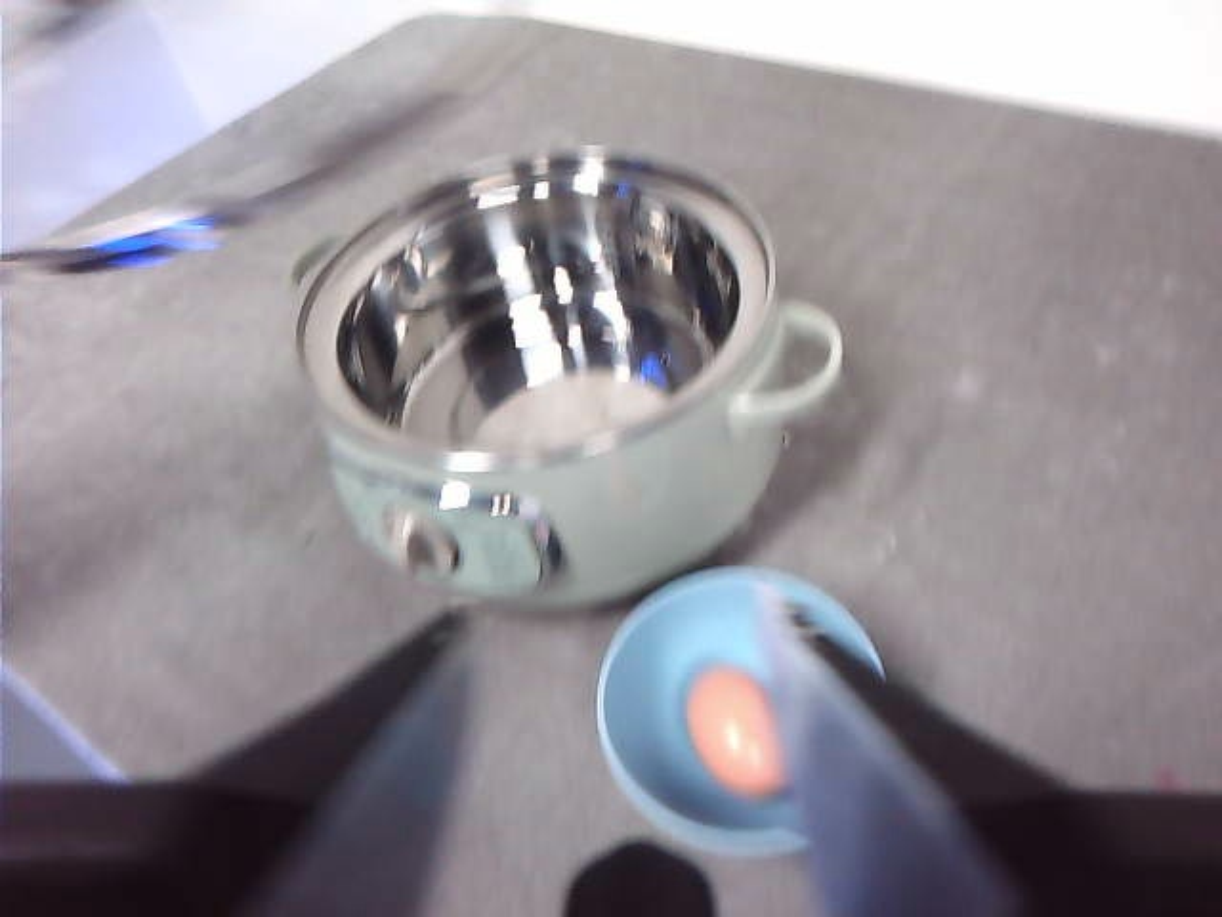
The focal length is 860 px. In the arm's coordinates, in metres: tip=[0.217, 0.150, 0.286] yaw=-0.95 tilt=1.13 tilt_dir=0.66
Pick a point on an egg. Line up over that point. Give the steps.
Egg: pixel (732, 725)
Spot straight below the gripper: below the picture
Error right in the picture ≈ 0.029 m
Error up in the picture ≈ 0.096 m
Picture right, in the arm's axes = (cos(yaw), sin(yaw)) = (cos(-0.95), sin(-0.95)) = (0.582, -0.813)
Picture up, in the arm's axes = (-sin(yaw), cos(yaw)) = (0.813, 0.582)
Move = error right · picture right + error up · picture up = 0.029 · (0.582, -0.813) + 0.096 · (0.813, 0.582) = (0.095, 0.032) m
Target = tip + move = (0.217, 0.150) + (0.095, 0.032) = (0.312, 0.182) m
Length of the move = √(0.095² + 0.032²) = 0.100 m
Already lined up (within 0.02 m)? 0.100 ≥ 0.02, so no
